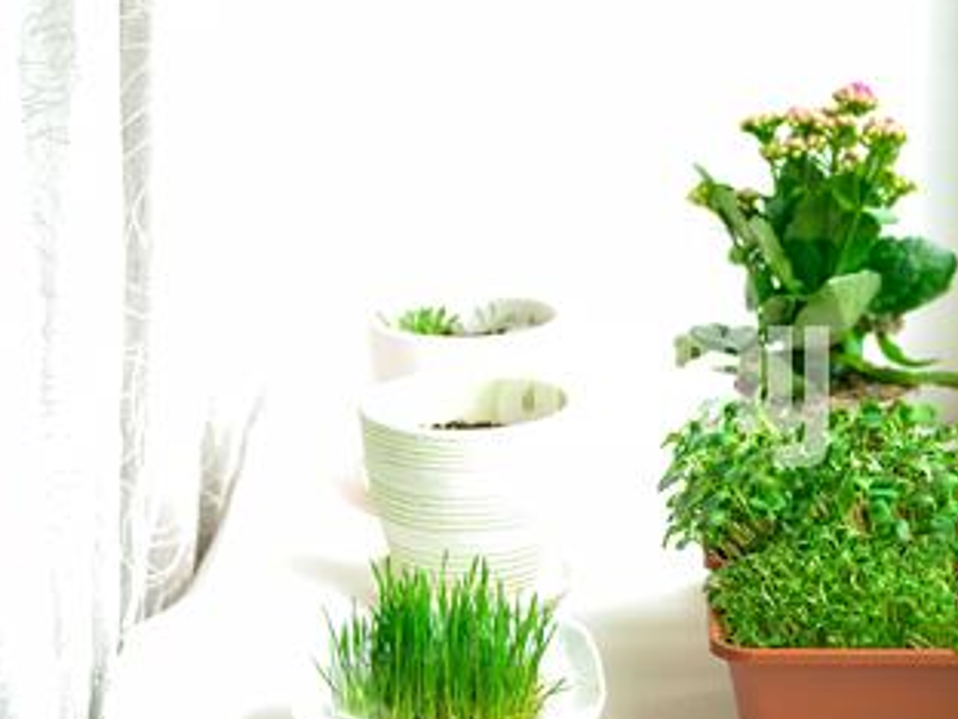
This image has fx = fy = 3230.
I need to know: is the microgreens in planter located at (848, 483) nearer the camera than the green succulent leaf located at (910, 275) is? Yes.
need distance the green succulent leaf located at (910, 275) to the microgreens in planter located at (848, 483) About 39.2 cm.
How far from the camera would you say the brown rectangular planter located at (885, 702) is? About 187.3 cm.
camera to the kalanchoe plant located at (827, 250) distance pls About 222.8 cm.
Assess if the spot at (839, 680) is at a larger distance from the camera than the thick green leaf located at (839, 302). No.
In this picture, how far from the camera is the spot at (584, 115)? About 257.1 cm.
